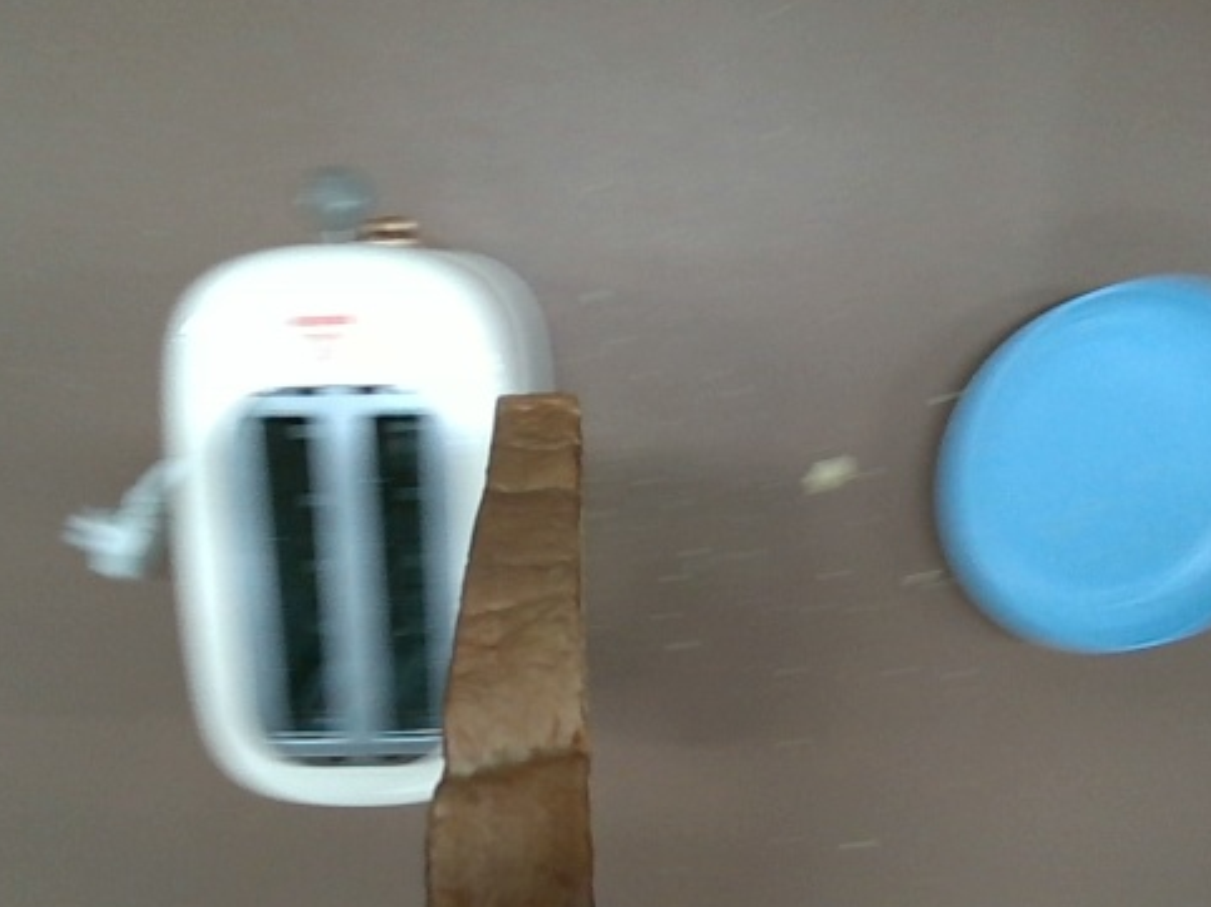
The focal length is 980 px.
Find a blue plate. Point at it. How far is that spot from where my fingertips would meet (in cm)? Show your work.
Where the fingertips would meet: pixel (525, 884), depth ≈ 16.4 cm
Blue plate: pixel (1139, 468), depth ≈ 52.9 cm
Forward = object depth − fingertip depth = 52.9 − 16.4 = 36.5 cm
Right of the fingertips ≈ 31.3 cm
Down from the fingertips ≈ -8.8 cm
Distance = √(forward² + right² + down²) = √(36.5² + 31.3² + (-8.8)²) = 48.9 cm
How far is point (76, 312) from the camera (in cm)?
50.3
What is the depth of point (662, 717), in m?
0.560
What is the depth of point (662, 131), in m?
0.491
